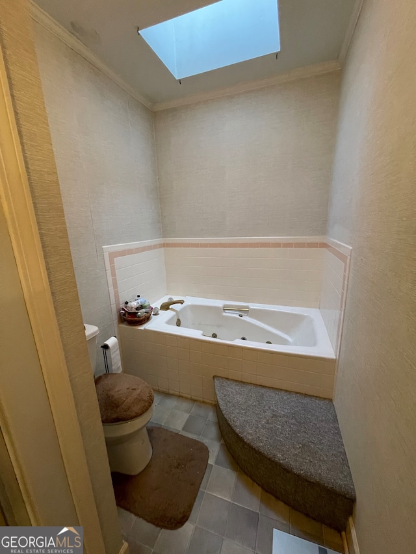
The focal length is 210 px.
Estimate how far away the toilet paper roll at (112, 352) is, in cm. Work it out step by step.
Endpoints: (111, 336), (117, 373)
Real span ≈ 25.6 cm
Apparent span = √((117 - 111)² + (373 - 336)²) = 37 px
Distance = focal length · real span / apparent span = 210 · 25.6 / 37 = 145.3 cm
